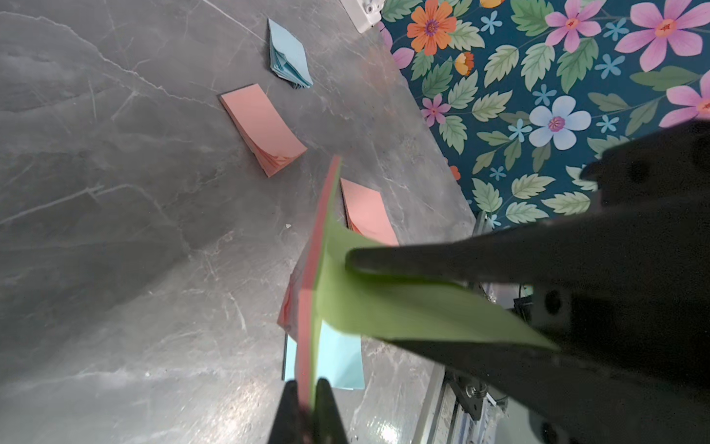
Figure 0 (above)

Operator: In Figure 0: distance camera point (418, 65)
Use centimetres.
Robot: 67.7 centimetres
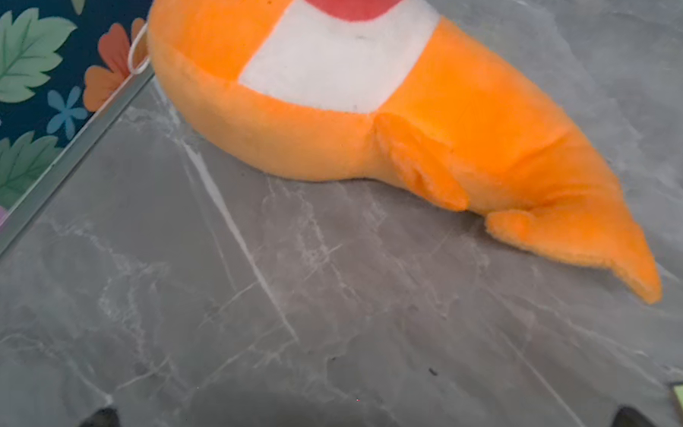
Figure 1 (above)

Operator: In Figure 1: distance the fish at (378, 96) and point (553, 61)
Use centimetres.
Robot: 16.4 centimetres
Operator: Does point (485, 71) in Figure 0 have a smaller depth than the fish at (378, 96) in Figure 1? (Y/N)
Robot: N
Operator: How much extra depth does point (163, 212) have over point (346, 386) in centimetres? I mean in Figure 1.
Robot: 6.4 centimetres
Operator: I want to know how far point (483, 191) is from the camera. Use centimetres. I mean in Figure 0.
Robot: 74.9 centimetres
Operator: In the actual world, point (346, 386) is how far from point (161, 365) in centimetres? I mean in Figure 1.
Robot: 7.2 centimetres
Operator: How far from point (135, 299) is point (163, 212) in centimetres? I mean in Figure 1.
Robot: 4.5 centimetres
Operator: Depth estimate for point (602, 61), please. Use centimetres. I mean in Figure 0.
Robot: 58.1 centimetres
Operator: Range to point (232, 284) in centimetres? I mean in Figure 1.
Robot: 22.5 centimetres
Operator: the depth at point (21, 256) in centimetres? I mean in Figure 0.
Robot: 14.0 centimetres
